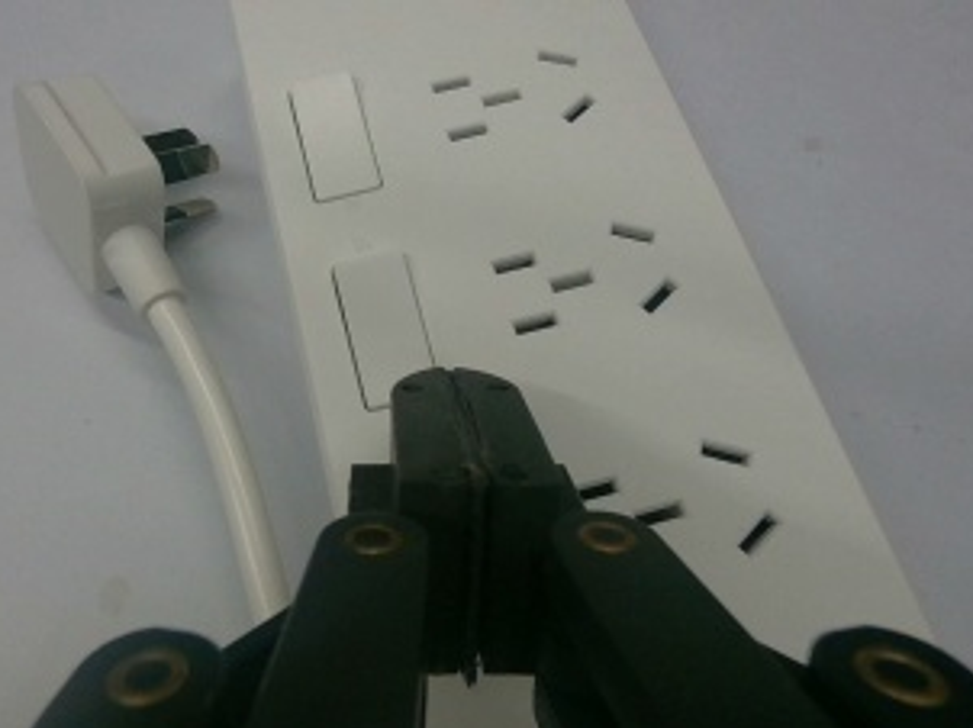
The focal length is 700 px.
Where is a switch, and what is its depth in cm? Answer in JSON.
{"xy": [378, 330], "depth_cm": 12.9}
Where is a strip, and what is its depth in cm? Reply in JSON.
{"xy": [607, 194], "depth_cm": 13.6}
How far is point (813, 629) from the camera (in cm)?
9.8
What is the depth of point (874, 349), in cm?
14.9
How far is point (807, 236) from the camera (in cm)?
15.9
